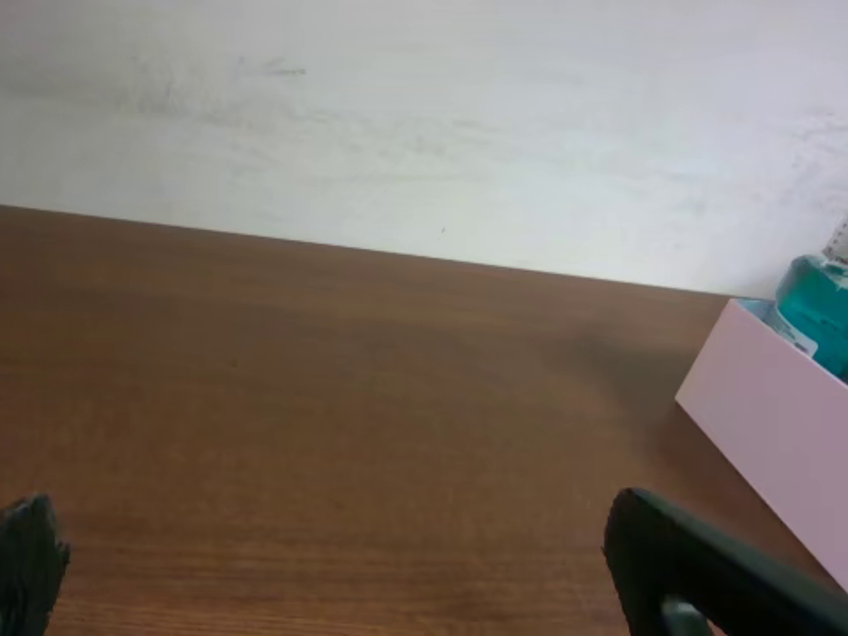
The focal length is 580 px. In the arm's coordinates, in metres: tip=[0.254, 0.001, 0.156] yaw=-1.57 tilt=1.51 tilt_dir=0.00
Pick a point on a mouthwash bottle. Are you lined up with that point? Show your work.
Mouthwash bottle: pixel (827, 315)
Where the gripper would land, going straight down: below the picture
Offset right in the picture ≈ 0.309 m
Offset up in the picture ≈ 0.240 m
Picture right, in the arm's axes = (cos(yaw), sin(yaw)) = (cos(-1.57), sin(-1.57)) = (0.001, -1.000)
Picture up, in the arm's axes = (-sin(yaw), cos(yaw)) = (1.000, 0.001)
Move = offset right × picture right + offset up × picture up = 0.309 × (0.001, -1.000) + 0.240 × (1.000, 0.001) = (0.240, -0.309) m
New position = tip + move = (0.254, 0.001) + (0.240, -0.309) = (0.494, -0.308) m
Distance to move = √(0.240² + (-0.309)²) = 0.391 m
Lined up (within 0.02 m)? 0.391 ≥ 0.02, so no
